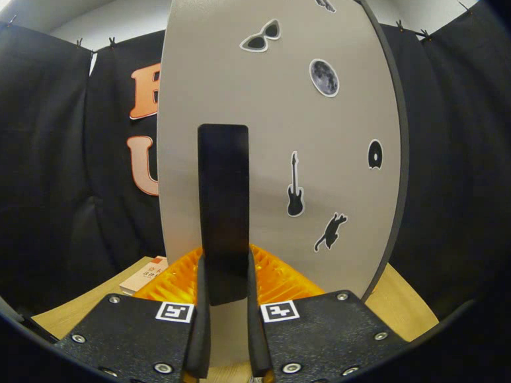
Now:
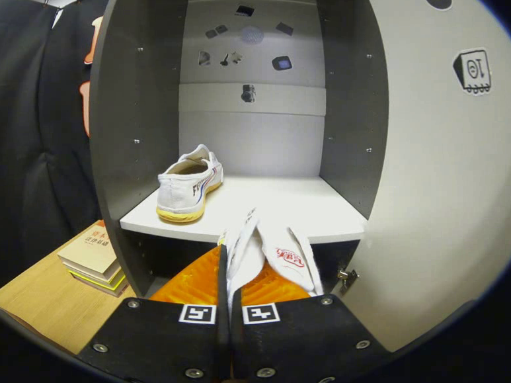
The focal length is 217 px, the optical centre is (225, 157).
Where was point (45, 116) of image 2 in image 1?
[92, 163]
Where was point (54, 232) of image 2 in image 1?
[100, 265]
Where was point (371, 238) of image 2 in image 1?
[351, 264]
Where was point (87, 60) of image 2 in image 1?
[133, 115]
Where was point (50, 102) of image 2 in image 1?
[96, 151]
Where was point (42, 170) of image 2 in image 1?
[90, 210]
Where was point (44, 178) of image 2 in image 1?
[92, 217]
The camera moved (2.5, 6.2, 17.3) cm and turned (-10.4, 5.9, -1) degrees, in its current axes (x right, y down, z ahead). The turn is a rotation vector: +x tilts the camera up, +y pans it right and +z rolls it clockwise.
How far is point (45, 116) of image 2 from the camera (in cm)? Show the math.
In image 1: (92, 163)
Lens distortion: too large to triangulate
Depth by eye ≈ 67.9 cm
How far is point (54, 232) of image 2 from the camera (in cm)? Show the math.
In image 1: (100, 265)
Lens distortion: too large to triangulate
Depth by eye ≈ 69.2 cm
